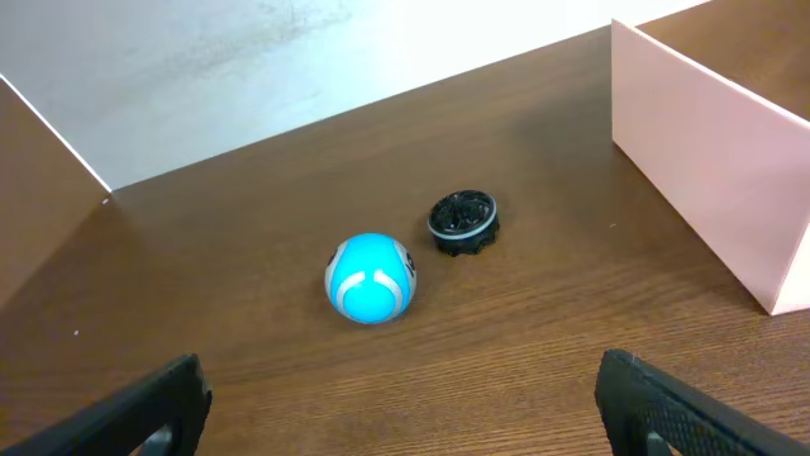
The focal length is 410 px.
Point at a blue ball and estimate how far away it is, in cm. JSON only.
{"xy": [370, 279], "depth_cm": 25.0}
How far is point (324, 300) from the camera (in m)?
0.32
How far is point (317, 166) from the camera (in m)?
0.50
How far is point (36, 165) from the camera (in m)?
0.57
